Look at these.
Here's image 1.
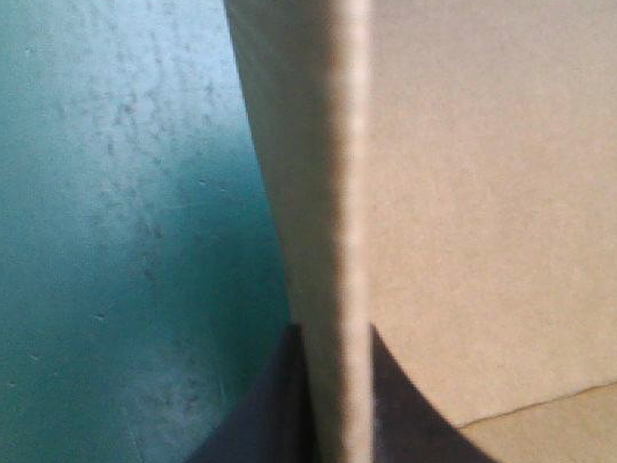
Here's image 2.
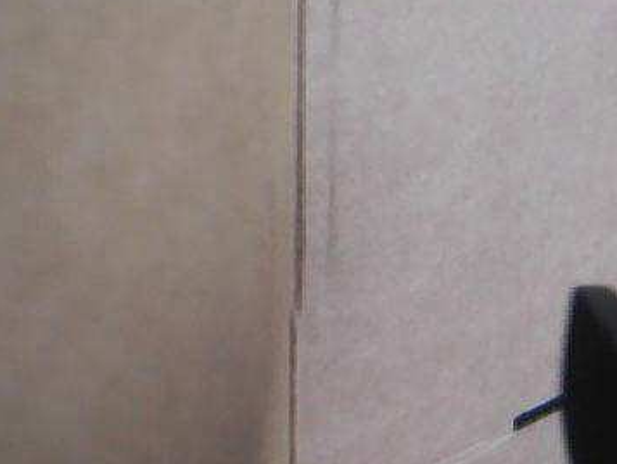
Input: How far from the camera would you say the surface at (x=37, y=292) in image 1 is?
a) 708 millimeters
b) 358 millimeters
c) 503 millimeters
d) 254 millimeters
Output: d
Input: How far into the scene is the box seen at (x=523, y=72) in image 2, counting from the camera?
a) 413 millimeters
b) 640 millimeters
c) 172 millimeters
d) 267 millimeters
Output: c
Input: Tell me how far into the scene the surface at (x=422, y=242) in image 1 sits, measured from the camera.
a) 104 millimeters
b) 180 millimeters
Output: b
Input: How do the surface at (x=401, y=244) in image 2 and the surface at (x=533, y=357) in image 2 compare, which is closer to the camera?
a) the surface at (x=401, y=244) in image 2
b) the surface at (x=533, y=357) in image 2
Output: a
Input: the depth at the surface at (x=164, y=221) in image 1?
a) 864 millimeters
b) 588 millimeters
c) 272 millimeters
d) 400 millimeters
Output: c
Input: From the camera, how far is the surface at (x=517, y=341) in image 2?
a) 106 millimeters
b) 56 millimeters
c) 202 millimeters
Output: c
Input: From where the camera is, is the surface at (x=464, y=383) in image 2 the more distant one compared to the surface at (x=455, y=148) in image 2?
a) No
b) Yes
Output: b
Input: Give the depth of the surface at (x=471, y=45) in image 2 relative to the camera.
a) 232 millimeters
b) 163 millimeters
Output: b
